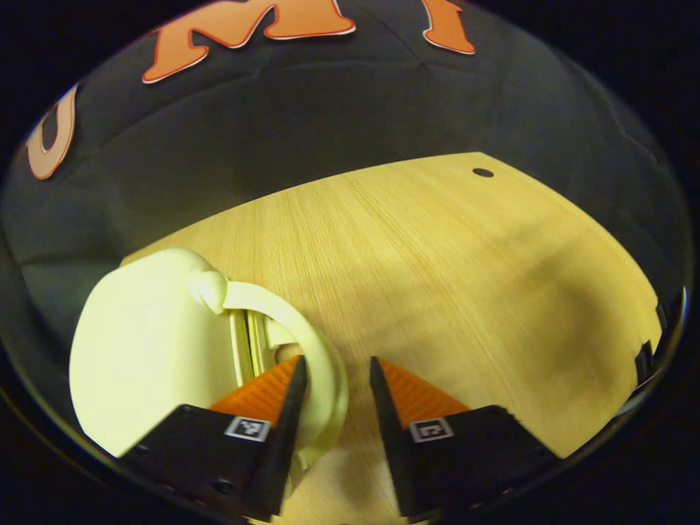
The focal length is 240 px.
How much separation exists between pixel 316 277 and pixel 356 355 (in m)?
0.11

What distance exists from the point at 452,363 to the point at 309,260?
8.11 inches

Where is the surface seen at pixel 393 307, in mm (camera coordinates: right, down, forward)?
(44, 51, 226)

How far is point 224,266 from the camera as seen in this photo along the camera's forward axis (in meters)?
0.29

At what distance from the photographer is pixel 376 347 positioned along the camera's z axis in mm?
197

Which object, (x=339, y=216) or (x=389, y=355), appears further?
(x=339, y=216)

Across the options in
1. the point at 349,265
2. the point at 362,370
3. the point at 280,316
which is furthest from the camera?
the point at 349,265

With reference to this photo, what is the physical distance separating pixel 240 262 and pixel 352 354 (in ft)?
0.68

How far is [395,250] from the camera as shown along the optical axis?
0.29 meters

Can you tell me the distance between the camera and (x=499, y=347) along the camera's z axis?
17.9cm

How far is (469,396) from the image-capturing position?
0.15 m

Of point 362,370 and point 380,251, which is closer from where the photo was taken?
point 362,370

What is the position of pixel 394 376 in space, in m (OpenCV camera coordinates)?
(0.024, 0.067, 0.107)

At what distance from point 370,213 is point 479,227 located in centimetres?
17.3

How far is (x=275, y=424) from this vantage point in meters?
0.06

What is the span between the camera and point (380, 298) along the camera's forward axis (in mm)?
235

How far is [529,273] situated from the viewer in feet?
0.79

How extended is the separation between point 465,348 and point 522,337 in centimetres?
7.1

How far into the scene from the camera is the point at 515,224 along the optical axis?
1.044 ft

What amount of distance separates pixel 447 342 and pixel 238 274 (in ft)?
0.86

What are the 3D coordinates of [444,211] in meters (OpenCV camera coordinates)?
(0.153, -0.093, 0.348)

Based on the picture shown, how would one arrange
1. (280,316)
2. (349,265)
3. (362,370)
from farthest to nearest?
(349,265) > (362,370) > (280,316)

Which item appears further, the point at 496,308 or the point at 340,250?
the point at 340,250
